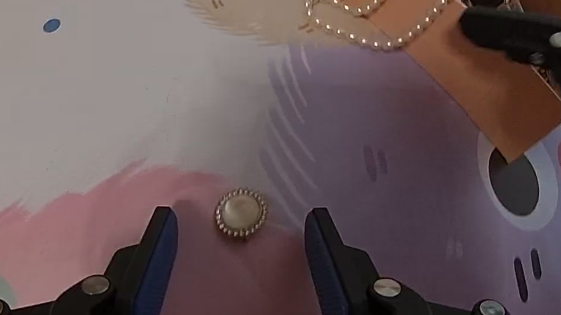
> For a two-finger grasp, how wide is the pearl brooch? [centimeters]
The physical width of the pearl brooch comes out to 1.8cm.
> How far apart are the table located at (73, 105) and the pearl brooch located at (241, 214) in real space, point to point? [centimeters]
The direct distance between the table and the pearl brooch works out to 8.7cm.
